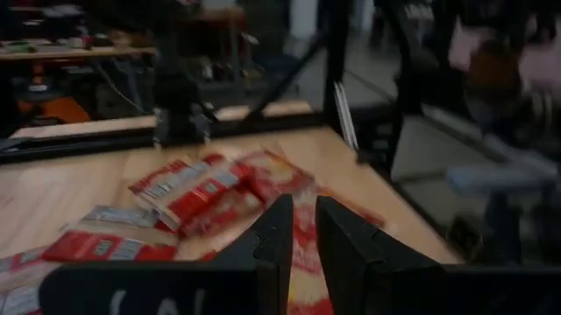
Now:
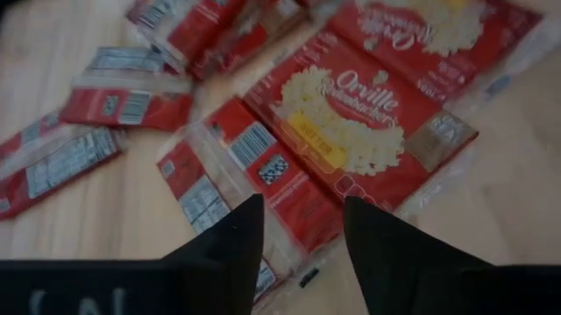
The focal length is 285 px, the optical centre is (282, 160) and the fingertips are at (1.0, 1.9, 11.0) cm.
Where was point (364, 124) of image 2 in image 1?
[306, 271]
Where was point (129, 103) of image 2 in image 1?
[122, 248]
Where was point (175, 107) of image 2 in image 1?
[163, 255]
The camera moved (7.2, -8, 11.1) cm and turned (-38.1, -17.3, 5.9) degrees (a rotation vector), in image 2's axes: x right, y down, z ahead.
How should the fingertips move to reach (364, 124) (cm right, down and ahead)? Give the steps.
In image 1: (306, 271)
Lens distortion: small
With the camera's turn undone = (306, 271) rotated by (38.1, 17.3, -5.9) degrees = (401, 65)
Shift in y = 65 - 124 = -59 px
Pixels from centre = 65 - 160 = -95 px
Depth = (focal length * move down - pixels from centre * move ahead) / shift = (285 * (-8) - (-95) * 11.1) / (-59) = (-2280 - (-1054.5)) / (-59) = -1225.5 / (-59) = 20.8 cm
Right of the camera = (x - centre x) * depth / focal length = (364 - 282) * 20.8 / 285 = 6.0 cm
Down from the camera = (y - centre y) * depth / focal length = (124 - 160) * 20.8 / 285 = -2.6 cm
From the fingertips = (right, down, depth) - fingertips = (6.0, -2.6, 20.8) - (1.0, 1.9, 11.0) = (5.0, -4.5, 9.8) cm
Between the fingers? no
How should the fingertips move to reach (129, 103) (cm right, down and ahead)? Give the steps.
In image 1: (122, 248)
Lens distortion: small
With the camera's turn undone = (122, 248) rotated by (38.1, 17.3, -5.9) degrees = (222, 62)
Shift in x = 222 - 129 = 93 px
Pixels from centre = 222 - 282 = -60 px
Depth = (focal length * move right - pixels from centre * move ahead) / shift = (285 * 7.2 - (-60) * 11.1) / 93 = (2052 - (-666)) / 93 = 2718 / 93 = 29.2 cm
Right of the camera ~ -15.9 cm
Down from the camera ~ -5.9 cm
From the fingertips = (right, down, depth) - fingertips = (-15.9, -5.9, 29.2) - (1.0, 1.9, 11.0) = (-16.9, -7.8, 18.2) cm
Between the fingers? no
